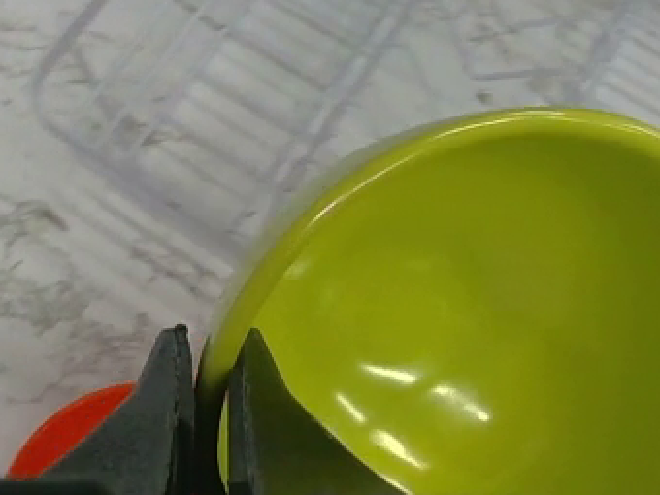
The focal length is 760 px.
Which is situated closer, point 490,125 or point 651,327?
point 490,125

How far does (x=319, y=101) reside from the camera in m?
0.40

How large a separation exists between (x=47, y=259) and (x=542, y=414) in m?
0.26

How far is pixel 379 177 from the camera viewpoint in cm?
11.8

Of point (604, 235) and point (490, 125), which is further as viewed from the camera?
point (604, 235)

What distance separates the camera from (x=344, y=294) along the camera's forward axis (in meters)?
0.17

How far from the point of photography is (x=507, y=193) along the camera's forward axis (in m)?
0.16

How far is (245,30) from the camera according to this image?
0.41 metres

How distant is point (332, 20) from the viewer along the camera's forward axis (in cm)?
41.5

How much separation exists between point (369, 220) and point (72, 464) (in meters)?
0.09

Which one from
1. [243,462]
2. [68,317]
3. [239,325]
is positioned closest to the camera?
[243,462]

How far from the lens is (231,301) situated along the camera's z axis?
0.384ft

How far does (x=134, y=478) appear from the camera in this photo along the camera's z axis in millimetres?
76

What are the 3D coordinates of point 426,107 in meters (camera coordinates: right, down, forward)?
(0.049, -0.073, 0.408)

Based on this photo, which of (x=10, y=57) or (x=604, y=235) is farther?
(x=10, y=57)

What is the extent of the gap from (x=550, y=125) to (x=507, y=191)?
0.110 ft

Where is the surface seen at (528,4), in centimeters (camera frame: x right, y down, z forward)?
(10.8, -13.3, 43.4)

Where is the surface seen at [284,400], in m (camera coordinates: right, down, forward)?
(-0.006, 0.021, 0.104)

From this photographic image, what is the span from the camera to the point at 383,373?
17.7cm

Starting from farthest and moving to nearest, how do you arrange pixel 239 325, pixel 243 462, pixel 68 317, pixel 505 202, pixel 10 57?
pixel 10 57 → pixel 68 317 → pixel 505 202 → pixel 239 325 → pixel 243 462

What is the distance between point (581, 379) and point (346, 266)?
0.06 m

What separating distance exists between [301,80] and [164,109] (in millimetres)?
74

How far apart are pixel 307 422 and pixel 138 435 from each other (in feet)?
0.07
